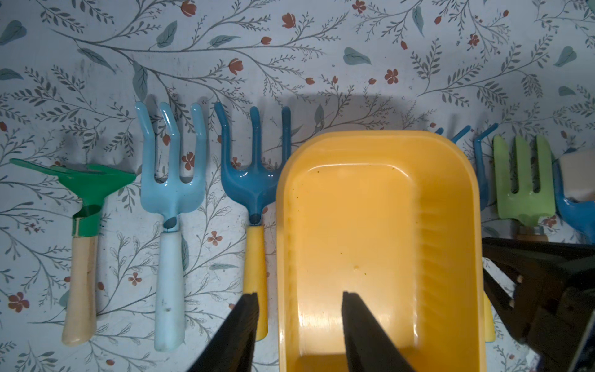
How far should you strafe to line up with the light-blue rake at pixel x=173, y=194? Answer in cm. Just about 12.2 centimetres to the left.
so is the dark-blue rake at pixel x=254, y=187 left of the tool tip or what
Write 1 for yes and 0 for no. 1
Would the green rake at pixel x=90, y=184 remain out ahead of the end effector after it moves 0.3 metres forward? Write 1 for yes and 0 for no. 0
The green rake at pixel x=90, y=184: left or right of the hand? Left, that's it.
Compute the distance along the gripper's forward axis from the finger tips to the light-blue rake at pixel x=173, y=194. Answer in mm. Estimated 117 millimetres.
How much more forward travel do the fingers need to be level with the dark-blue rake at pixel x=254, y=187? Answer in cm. 12.7 centimetres forward.
